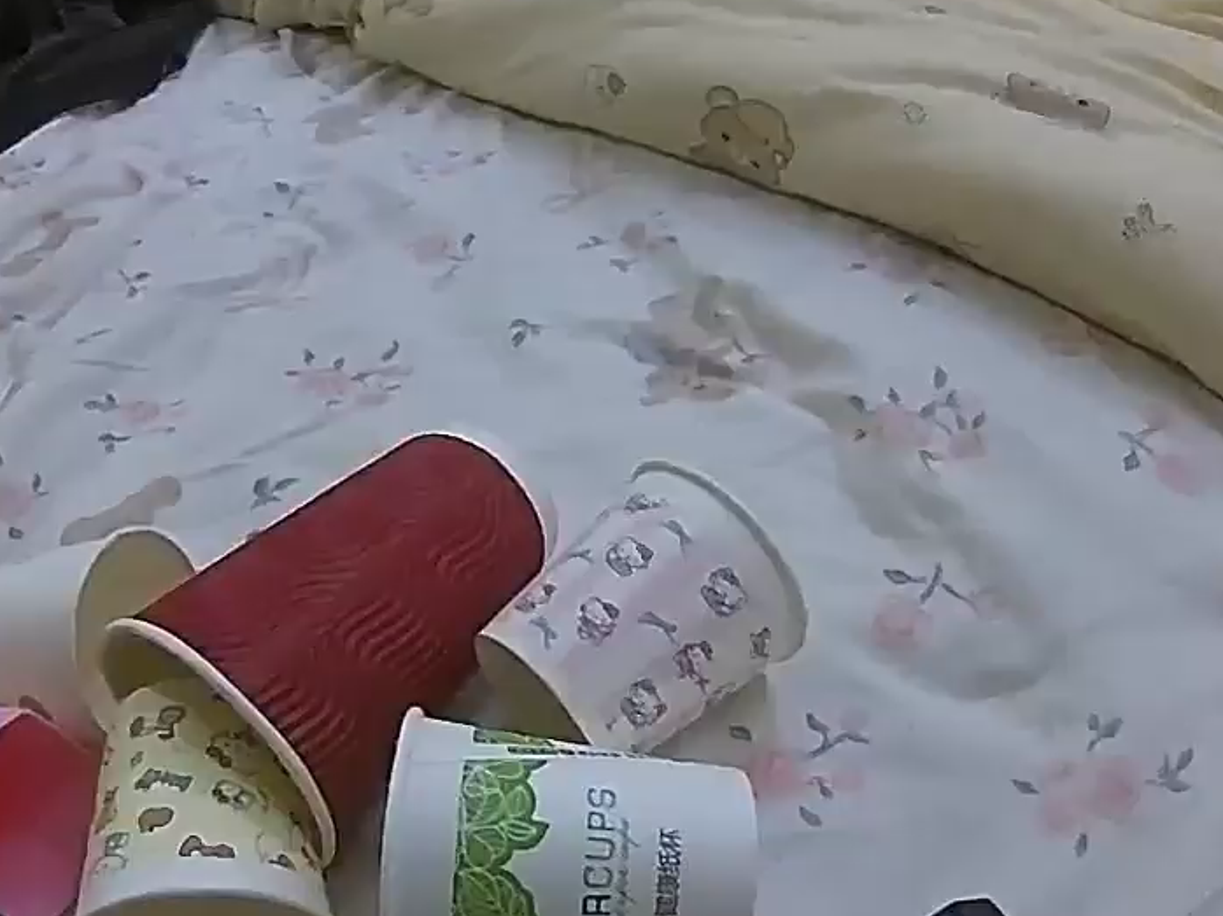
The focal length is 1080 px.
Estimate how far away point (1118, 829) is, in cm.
25.1
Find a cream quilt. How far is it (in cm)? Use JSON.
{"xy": [1213, 55], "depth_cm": 42.0}
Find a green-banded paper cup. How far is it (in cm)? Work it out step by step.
Position in the image: (573, 862)
Opposite edges: (379, 859), (757, 859)
Size in the image = 757 - 379 = 378 px
Physical size ~ 8.3 cm
Distance from the camera = focal length * physical size / size in the image = 1080 * 8.3 / 378 = 23.7 cm
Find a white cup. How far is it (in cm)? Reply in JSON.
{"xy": [4, 634], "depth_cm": 30.6}
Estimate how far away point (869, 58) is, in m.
0.436
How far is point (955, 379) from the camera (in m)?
0.369
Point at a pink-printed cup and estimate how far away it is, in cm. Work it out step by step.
Position in the image: (654, 615)
Opposite edges: (551, 555), (708, 708)
Size in the image = sqrt((708 - 551)**2 + (708 - 555)**2) = 219 px
Physical size ~ 5.8 cm
Distance from the camera = focal length * physical size / size in the image = 1080 * 5.8 / 219 = 28.6 cm
